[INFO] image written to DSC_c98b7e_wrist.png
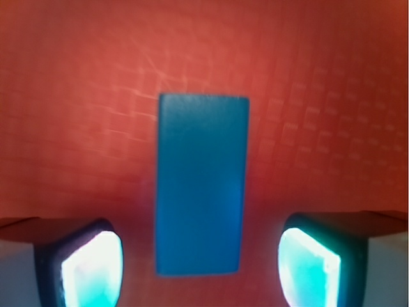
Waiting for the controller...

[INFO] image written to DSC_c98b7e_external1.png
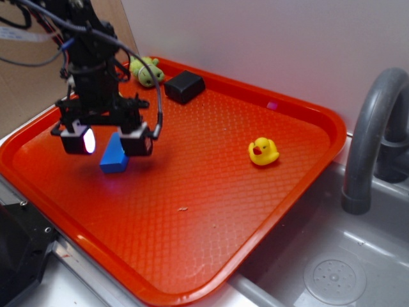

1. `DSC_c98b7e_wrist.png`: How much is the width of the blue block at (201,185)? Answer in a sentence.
Side to side, the width of the blue block at (201,185) is about 3 centimetres.
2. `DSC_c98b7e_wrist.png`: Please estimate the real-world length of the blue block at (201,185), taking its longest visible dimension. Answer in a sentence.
Measured end to end, the blue block at (201,185) is approximately 6 centimetres.
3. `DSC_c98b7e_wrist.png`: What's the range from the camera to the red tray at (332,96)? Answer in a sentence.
The red tray at (332,96) sits 8 centimetres from the camera.
